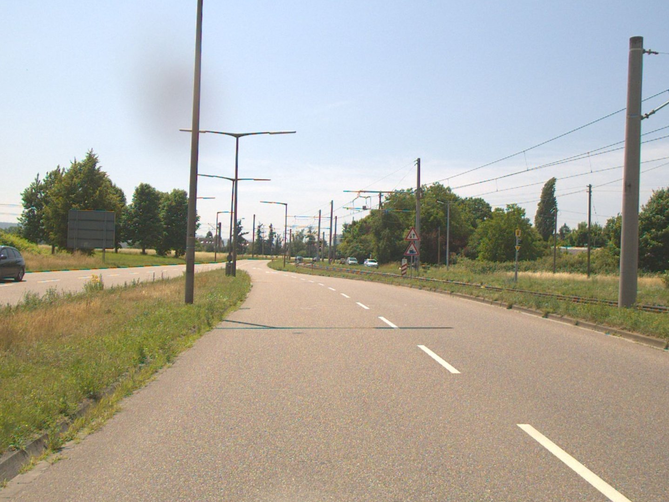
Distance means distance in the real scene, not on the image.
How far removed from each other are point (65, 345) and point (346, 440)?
5267 millimetres

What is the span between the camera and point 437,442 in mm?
6059

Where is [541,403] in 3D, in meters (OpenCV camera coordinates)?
(2.14, 1.50, 7.86)

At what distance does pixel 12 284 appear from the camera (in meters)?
28.7

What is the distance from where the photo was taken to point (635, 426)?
22.3ft

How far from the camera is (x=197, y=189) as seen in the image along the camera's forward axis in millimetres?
19354

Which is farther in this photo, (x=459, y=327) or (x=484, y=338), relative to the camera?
(x=459, y=327)

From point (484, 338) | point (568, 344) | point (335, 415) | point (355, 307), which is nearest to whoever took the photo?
point (335, 415)

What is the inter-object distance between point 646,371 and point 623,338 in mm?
3726

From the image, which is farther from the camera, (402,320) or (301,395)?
(402,320)

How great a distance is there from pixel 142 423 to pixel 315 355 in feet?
15.6

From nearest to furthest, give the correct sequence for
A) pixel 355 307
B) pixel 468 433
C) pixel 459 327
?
pixel 468 433
pixel 459 327
pixel 355 307

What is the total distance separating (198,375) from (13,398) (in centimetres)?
305

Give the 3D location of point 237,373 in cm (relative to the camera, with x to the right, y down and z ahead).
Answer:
(-123, 148, 945)

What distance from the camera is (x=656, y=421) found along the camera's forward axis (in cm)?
702

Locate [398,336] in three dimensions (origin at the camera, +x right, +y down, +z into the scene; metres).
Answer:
(1.17, 1.49, 13.84)

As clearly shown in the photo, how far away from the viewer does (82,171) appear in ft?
224

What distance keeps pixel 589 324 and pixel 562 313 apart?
1.58m

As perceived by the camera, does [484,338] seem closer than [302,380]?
No

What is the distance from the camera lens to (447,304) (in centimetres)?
2308

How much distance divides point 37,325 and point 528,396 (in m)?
7.22

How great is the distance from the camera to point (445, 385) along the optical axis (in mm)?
8766

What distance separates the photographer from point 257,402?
768cm
